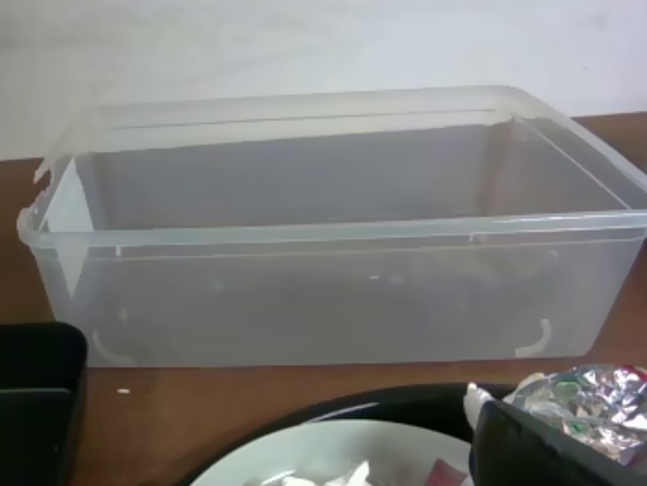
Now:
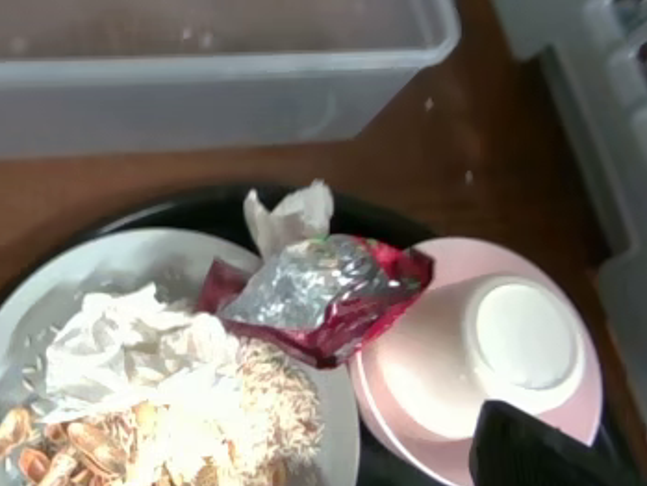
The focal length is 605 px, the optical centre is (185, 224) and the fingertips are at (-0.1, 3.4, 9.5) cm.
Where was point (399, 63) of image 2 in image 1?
[619, 225]
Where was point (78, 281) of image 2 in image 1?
[274, 479]
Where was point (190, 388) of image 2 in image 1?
out of view
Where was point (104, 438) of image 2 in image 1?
out of view
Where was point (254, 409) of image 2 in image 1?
out of view
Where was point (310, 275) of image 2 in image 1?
[571, 404]
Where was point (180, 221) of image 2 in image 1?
[390, 416]
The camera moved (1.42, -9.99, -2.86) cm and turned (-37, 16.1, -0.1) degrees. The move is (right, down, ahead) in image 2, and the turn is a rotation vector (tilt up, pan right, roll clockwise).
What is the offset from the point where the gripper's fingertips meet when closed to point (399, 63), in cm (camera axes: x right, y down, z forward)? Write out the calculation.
In image 1: (619, 225)
Lens distortion: small
Without the rotation = (619, 225) rotated by (37, -16.1, 0.1) degrees = (461, -193)
Parallax in y = -193 - 63 = -256 px
Pixels from centre = -193 - 224 = -417 px
Depth = (focal length * move down - pixels from centre * move ahead) / parallax = (605 * (-9.99) - (-417) * (-2.86)) / (-256) = (-6043.95 - 1192.62) / (-256) = -7236.57 / (-256) = 28.3 cm
Right of the camera = (x - centre x) * depth / focal length = (399 - 185) * 28.3 / 605 = 10.0 cm
Down from the camera = (y - centre y) * depth / focal length = (63 - 224) * 28.3 / 605 = -7.5 cm
Offset = (right, down, depth) - fingertips = (10.0, -7.5, 28.3) - (-0.1, 3.4, 9.5) = (10.1, -10.9, 18.8) cm
If I closed now, would that point be between the fingertips? no
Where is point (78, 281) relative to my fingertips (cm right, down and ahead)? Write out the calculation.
In image 1: (274, 479)
Lens distortion: small
Without the rotation = (274, 479) rotated by (37, -16.1, 0.1) degrees = (97, 69)
Parallax in y = 69 - 281 = -212 px
Pixels from centre = 69 - 224 = -155 px
Depth = (focal length * move down - pixels from centre * move ahead) / parallax = (605 * (-9.99) - (-155) * (-2.86)) / (-212) = (-6043.95 - 443.3) / (-212) = -6487.25 / (-212) = 30.6 cm
Right of the camera = (x - centre x) * depth / focal length = (78 - 185) * 30.6 / 605 = -5.4 cm
Down from the camera = (y - centre y) * depth / focal length = (281 - 224) * 30.6 / 605 = 2.9 cm
Offset = (right, down, depth) - fingertips = (-5.4, 2.9, 30.6) - (-0.1, 3.4, 9.5) = (-5.3, -0.5, 21.1) cm
If I closed now, would that point be between the fingertips? no
